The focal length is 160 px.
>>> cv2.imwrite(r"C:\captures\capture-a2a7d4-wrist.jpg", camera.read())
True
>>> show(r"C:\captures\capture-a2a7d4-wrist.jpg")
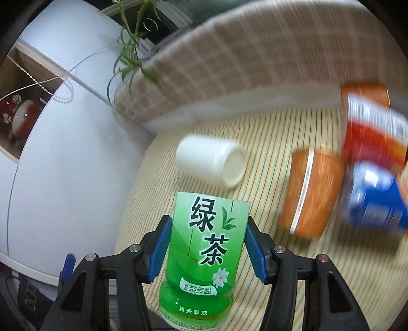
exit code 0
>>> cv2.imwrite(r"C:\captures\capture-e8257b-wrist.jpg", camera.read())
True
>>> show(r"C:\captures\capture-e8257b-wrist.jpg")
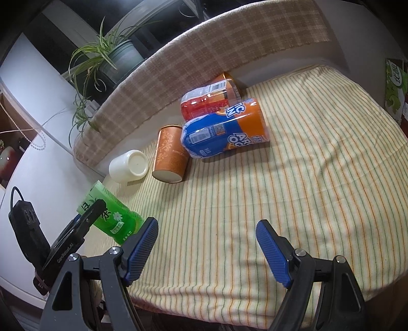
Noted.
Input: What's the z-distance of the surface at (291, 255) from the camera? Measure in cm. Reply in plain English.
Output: Depth: 6.8 cm.
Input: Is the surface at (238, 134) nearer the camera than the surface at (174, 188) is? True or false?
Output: true
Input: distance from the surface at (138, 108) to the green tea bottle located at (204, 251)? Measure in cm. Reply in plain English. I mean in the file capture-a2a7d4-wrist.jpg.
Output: 43.6 cm or so.
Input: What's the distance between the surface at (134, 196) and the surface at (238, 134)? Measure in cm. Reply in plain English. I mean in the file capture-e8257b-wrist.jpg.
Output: Just about 27.5 cm.
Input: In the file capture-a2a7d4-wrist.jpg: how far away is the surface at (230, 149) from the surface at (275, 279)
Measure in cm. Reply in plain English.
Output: About 16.7 cm, straight-line.
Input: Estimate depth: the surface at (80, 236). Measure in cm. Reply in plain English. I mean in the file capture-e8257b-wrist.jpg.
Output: Close to 12.9 cm.
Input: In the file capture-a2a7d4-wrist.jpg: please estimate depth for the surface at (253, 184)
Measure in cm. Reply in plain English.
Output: About 23.0 cm.
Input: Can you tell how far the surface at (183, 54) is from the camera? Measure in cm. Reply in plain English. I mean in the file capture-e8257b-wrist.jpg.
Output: 26.3 cm.
